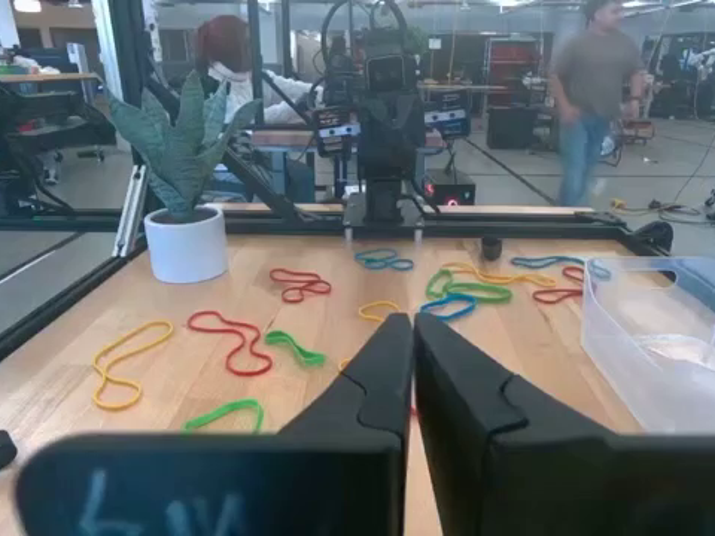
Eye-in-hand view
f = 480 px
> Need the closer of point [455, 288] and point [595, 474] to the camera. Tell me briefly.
Point [595, 474] is in front.
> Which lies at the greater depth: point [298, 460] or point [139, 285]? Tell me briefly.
The more distant is point [139, 285].
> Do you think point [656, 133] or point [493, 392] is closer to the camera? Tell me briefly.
Point [493, 392] is closer to the camera.
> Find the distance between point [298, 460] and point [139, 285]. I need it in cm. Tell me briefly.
I get 61.7 centimeters.
